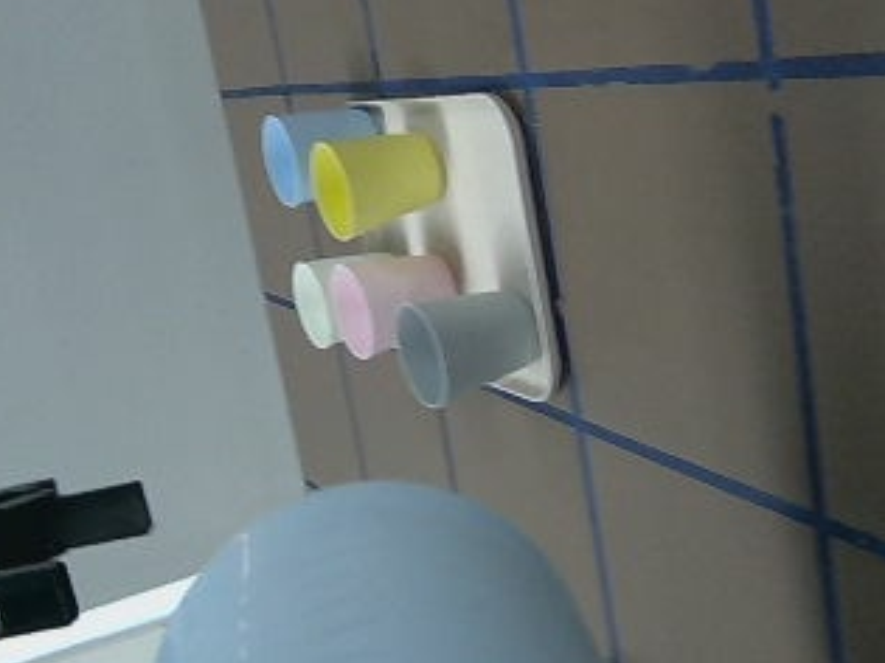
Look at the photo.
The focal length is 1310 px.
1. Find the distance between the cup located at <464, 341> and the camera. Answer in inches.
roughly 35.3 inches
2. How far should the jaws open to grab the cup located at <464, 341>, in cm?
roughly 6.1 centimeters
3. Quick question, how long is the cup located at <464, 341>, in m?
roughly 0.102 meters
